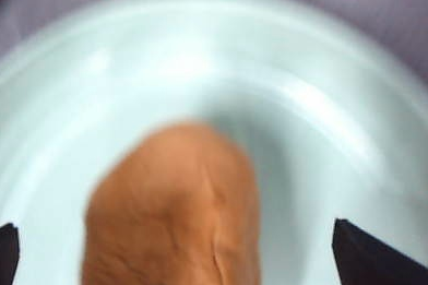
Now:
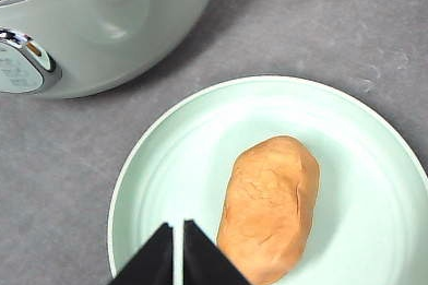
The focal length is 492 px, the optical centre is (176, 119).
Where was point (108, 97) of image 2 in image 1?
out of view
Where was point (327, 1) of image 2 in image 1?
out of view
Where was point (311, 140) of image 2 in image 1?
[233, 97]
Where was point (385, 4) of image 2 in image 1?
out of view
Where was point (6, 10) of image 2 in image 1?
out of view
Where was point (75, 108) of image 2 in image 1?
out of view
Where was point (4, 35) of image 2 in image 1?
out of view
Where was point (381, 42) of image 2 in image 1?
out of view
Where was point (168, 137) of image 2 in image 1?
out of view
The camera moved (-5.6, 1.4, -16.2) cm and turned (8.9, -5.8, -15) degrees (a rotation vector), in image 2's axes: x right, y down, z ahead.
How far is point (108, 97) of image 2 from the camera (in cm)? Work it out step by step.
Match in image 1: out of view, so can't triangulate
Estimated depth ≈ 39.7 cm
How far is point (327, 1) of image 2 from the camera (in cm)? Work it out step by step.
Match in image 1: out of view, so can't triangulate
Estimated depth ≈ 38.8 cm
